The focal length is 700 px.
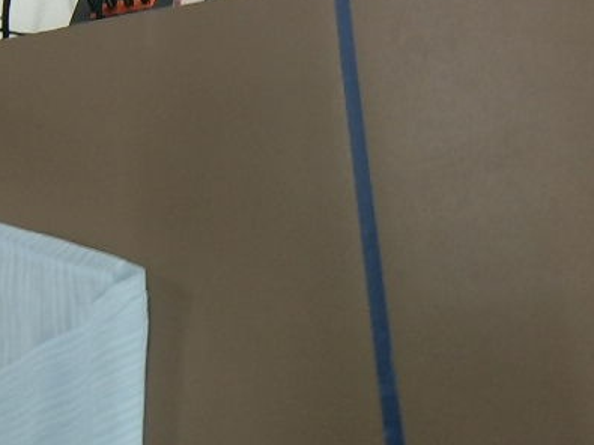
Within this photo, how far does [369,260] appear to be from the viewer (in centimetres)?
40.0

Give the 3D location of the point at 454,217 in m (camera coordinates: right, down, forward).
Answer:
(0.091, -0.003, 0.400)

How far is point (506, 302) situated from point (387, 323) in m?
0.07

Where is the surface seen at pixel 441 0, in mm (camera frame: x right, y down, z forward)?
(94, -145, 454)

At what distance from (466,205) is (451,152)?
3.5cm

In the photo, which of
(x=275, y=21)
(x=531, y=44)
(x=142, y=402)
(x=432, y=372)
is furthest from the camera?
(x=275, y=21)

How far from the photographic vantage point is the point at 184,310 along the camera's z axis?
41.2 centimetres

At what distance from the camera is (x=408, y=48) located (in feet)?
1.46

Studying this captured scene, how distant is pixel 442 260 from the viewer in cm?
39.2

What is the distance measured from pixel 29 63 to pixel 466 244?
13.07 inches

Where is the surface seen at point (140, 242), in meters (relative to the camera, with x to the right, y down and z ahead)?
(-0.097, 0.013, 0.433)

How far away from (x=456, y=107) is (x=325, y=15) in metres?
0.11

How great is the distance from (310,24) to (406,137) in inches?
4.27

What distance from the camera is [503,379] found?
363 mm

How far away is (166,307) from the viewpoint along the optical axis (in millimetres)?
415

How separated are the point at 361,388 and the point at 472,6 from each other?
253 millimetres

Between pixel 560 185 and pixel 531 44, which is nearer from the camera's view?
pixel 560 185

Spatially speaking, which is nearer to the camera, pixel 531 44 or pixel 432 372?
pixel 432 372

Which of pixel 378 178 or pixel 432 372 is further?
pixel 378 178

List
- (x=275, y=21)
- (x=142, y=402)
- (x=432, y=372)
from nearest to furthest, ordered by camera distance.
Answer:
(x=432, y=372) → (x=142, y=402) → (x=275, y=21)

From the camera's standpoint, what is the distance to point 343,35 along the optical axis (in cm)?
45.9

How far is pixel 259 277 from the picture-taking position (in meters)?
0.41

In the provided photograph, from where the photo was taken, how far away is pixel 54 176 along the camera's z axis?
463 mm
